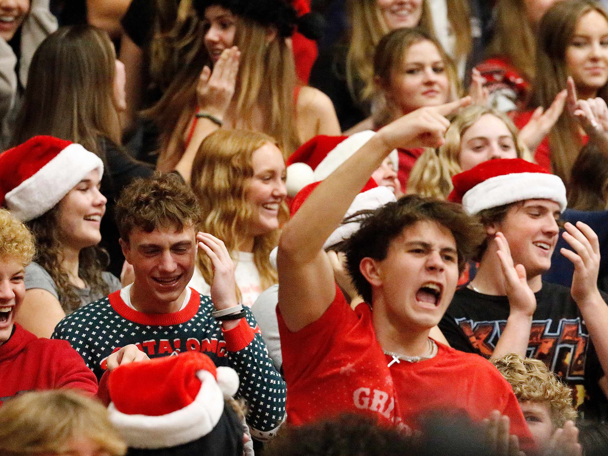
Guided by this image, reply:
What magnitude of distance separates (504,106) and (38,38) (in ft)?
10.8

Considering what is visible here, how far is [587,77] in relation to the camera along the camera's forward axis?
38.9 feet

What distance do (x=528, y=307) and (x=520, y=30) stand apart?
6.05 metres

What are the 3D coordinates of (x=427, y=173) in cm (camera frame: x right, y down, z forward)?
(61, -27, 1016)

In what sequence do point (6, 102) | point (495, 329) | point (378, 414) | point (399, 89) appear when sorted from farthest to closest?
point (399, 89)
point (6, 102)
point (495, 329)
point (378, 414)

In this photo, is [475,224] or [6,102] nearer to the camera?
[475,224]

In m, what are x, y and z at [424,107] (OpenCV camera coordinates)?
(0.37, -0.37, 6.32)

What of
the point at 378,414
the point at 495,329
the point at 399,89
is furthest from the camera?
the point at 399,89

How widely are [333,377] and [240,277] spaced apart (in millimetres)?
2852

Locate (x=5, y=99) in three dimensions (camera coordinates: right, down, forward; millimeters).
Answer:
(-1332, -574, 9212)

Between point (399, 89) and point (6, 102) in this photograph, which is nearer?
point (6, 102)

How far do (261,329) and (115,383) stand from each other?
3.07 m

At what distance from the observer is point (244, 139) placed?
361 inches

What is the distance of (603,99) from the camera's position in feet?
39.3

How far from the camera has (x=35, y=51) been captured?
9.47 meters

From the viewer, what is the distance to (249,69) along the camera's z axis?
34.9 ft

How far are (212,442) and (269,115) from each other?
236 inches

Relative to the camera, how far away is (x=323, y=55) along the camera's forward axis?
1223 cm

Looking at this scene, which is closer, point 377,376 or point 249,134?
point 377,376

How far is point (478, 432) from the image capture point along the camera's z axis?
365 centimetres

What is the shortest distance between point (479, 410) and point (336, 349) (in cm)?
51

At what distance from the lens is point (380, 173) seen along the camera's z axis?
9507mm

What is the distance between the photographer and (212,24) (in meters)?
10.7
